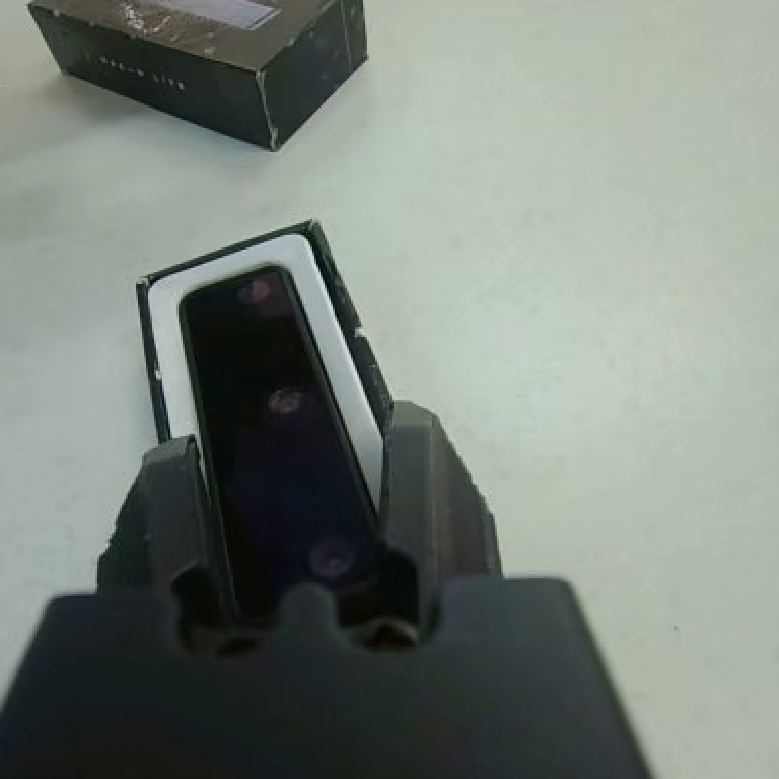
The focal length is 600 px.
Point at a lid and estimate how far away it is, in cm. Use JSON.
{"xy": [199, 35], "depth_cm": 17.9}
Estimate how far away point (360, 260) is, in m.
0.162
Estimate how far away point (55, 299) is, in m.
0.173
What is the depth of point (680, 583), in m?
0.114
